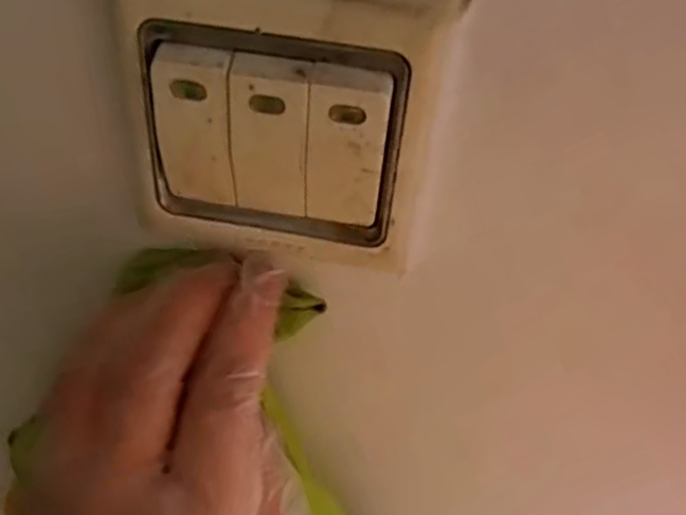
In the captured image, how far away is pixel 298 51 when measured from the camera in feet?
0.596

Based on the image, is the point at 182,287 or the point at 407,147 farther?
the point at 182,287

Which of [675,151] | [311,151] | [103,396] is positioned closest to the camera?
[311,151]

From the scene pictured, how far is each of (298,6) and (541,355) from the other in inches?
10.90

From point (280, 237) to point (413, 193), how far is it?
4.3 cm

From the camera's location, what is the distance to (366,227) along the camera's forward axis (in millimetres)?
212

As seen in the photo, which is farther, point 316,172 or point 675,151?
point 675,151

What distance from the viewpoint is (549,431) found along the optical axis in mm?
392

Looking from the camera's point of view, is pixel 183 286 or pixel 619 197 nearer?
pixel 183 286

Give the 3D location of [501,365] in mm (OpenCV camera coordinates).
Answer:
(85, 58, 407)

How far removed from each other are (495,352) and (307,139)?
0.829 ft

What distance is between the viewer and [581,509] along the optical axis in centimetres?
38.1

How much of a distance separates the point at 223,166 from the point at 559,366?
10.10 inches

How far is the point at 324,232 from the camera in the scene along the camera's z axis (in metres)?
0.215

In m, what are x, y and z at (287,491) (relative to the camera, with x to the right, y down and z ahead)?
(-0.017, 0.072, 0.233)

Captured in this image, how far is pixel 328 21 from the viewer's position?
0.172m

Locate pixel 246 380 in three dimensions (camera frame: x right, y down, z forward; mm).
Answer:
(-28, 35, 213)

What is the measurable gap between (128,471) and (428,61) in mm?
132

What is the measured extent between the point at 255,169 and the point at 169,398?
6.8 cm

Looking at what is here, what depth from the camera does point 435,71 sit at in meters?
0.177

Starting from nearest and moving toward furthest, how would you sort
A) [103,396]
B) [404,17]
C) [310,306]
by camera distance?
[404,17]
[103,396]
[310,306]

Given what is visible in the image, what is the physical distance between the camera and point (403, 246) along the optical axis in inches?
8.43

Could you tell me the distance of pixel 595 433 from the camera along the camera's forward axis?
38.3 cm
